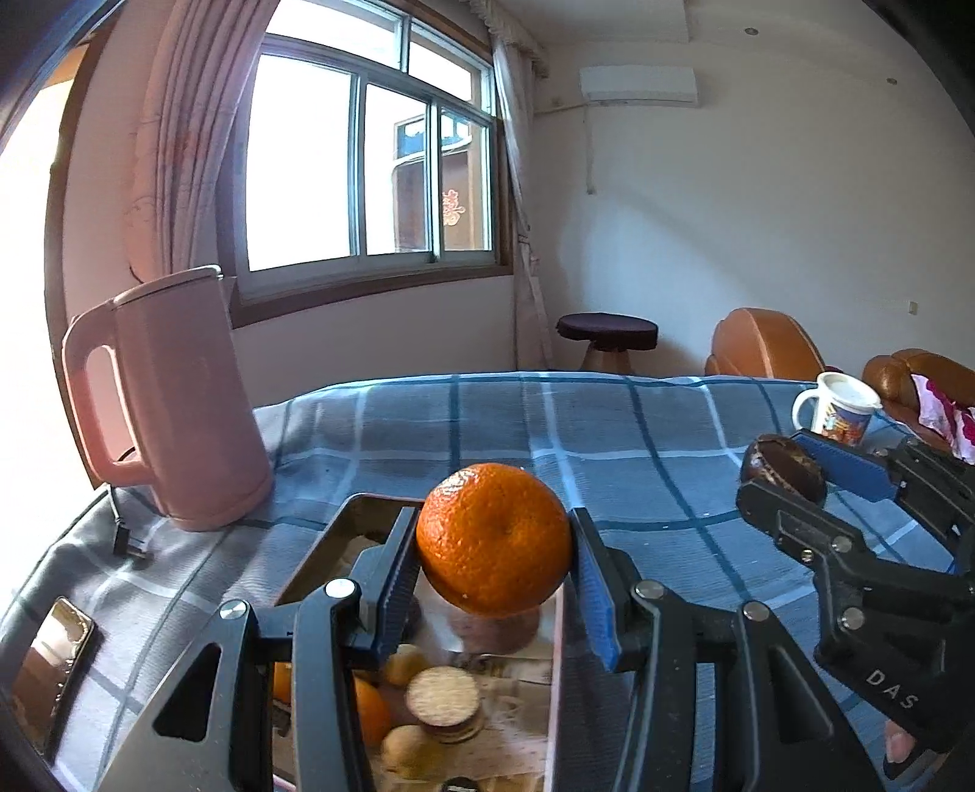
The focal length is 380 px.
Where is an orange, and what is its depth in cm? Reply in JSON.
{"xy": [492, 532], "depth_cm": 9.5}
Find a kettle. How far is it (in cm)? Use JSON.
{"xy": [201, 457], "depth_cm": 25.6}
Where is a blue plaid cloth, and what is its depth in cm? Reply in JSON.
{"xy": [648, 455], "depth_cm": 36.6}
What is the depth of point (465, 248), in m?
2.077
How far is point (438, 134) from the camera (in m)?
1.478
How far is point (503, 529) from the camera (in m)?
0.096
